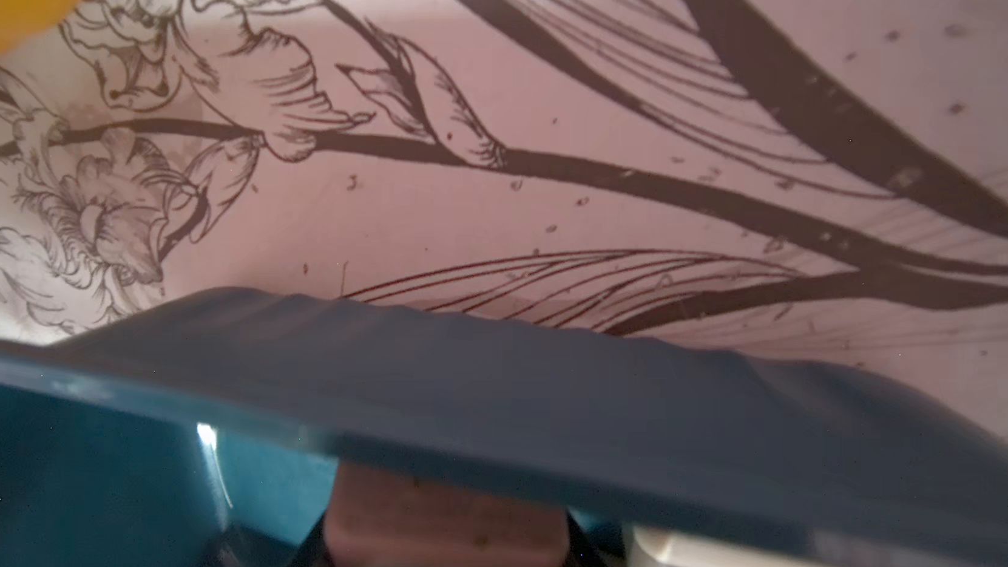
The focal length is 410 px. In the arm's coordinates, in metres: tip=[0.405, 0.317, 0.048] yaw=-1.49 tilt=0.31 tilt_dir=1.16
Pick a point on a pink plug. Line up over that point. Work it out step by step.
Pink plug: pixel (444, 538)
Where the gripper would land: (447, 523)
Error right in the picture ~ 0.006 m
Error up in the picture ~ 0.023 m (measured parallel to the ground, though from here the point appears below the landing spot)
Picture right, in the arm's axes = (cos(yaw), sin(yaw)) = (cos(-1.49), sin(-1.49)) = (0.081, -0.997)
Picture up, in the arm's axes = (-sin(yaw), cos(yaw)) = (0.997, 0.081)
Move = error right * picture right + error up * picture up = 0.006 * (0.081, -0.997) + 0.023 * (0.997, 0.081) = (0.023, -0.004) m
Goal = tip + move = (0.405, 0.317) + (0.023, -0.004) = (0.428, 0.313) m
Distance to move = sqrt(0.023**2 + (-0.004)**2) = 0.023 m
Already lined up (within 0.02 m)? 0.023 >= 0.02, so no
